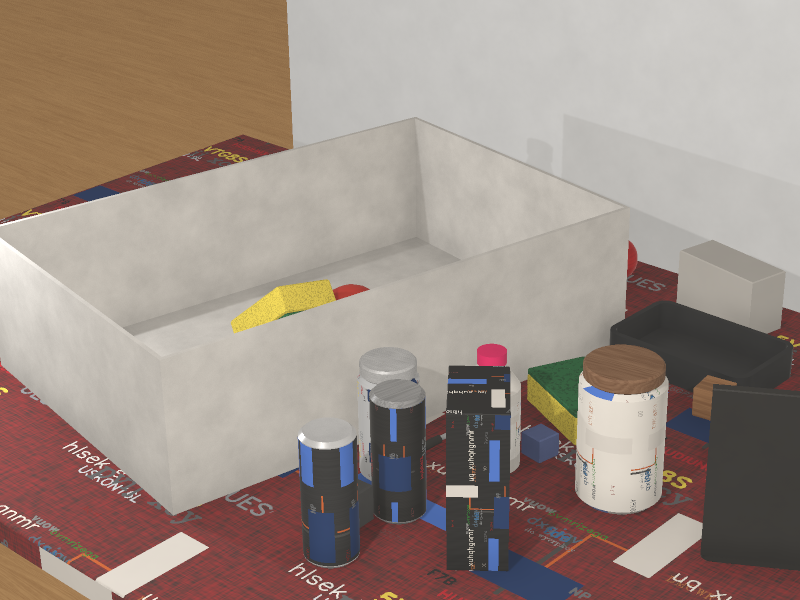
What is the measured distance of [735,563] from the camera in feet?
4.93

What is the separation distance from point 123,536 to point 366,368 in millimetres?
282

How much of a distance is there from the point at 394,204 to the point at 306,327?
1.865 ft

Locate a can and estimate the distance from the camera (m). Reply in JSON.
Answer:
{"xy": [329, 492], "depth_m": 1.471}

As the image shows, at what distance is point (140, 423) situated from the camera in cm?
160.0

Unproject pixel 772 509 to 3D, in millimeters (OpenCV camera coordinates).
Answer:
(330, 186, 1453)

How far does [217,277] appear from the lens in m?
2.02

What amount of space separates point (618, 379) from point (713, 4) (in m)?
0.72

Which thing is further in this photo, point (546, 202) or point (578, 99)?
point (578, 99)

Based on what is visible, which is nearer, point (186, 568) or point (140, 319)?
point (186, 568)

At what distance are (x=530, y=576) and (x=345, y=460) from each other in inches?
7.96

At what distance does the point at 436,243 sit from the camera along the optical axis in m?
2.17

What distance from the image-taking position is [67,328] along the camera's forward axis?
5.541 ft

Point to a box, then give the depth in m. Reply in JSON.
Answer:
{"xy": [478, 468], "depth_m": 1.456}

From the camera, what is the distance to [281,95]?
17.342ft

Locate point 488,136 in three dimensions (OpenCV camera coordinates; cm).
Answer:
(12.9, -23.9, 239.5)

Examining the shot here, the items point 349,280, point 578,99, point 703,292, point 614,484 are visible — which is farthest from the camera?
point 578,99

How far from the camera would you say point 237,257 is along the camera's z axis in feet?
6.67

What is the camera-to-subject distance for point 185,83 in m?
5.41
